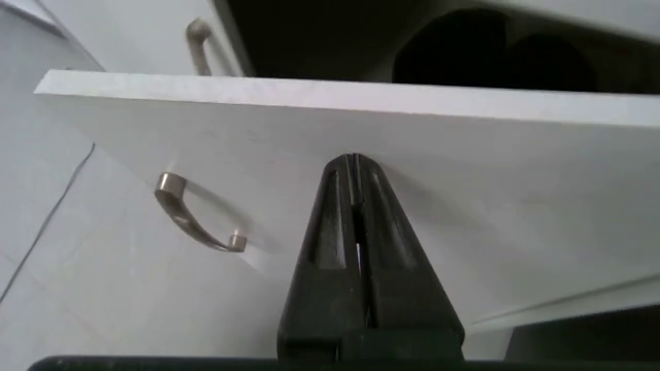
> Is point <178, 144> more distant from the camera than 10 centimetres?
yes
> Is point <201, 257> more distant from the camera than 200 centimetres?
no
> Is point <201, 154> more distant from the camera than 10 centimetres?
yes
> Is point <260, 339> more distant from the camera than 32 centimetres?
yes
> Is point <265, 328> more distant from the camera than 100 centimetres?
no
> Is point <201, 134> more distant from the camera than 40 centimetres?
no
